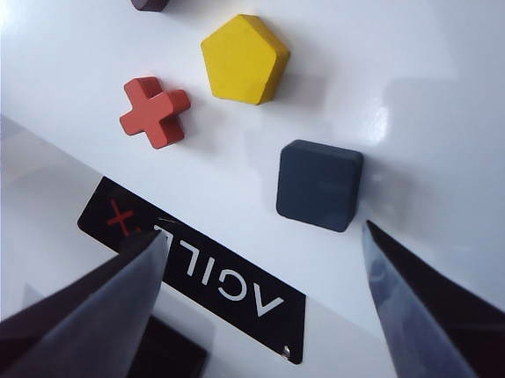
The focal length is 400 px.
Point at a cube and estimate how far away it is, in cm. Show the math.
Location: (318, 185)
Edges: (310, 224), (325, 144)
Apparent size = √((325 - 310)² + (224 - 144)²) = 81 px
Real size ≈ 3.4 cm
Depth = focal length · real size / apparent size = 400 · 3.4 / 81 = 16.8 cm
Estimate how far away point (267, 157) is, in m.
0.182
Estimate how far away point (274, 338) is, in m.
0.268
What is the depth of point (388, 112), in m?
0.155
